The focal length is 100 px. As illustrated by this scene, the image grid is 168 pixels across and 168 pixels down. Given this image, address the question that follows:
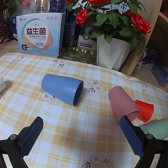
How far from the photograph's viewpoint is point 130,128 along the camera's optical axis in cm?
8.1

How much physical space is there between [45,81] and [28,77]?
114mm

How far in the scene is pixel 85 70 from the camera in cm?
39.7

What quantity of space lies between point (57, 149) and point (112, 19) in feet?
1.150

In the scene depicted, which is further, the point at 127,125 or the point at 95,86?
the point at 95,86

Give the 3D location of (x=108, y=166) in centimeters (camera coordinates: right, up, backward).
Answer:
(6.0, -19.2, -15.6)

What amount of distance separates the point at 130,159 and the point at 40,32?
0.619 metres

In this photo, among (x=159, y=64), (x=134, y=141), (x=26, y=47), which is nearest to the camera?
(x=134, y=141)

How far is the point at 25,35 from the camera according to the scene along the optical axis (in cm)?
40.7

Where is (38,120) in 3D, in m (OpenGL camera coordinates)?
(-0.051, -0.041, -0.094)

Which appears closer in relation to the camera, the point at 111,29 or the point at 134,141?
the point at 134,141

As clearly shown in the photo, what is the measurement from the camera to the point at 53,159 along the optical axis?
149mm

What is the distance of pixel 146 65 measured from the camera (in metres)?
0.646

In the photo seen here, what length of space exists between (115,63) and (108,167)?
0.389m

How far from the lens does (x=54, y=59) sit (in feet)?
1.356

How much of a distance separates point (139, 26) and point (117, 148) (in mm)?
345

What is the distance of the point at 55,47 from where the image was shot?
0.461 m

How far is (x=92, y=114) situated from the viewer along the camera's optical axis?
257 millimetres

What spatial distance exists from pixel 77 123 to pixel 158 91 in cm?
50.4

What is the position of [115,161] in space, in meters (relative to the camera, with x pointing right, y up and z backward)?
(0.079, -0.187, -0.167)

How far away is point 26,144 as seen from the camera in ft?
0.200

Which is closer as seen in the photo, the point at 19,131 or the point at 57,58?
the point at 19,131

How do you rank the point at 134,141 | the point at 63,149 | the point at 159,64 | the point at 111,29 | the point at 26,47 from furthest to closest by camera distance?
the point at 159,64 > the point at 26,47 > the point at 111,29 > the point at 63,149 > the point at 134,141
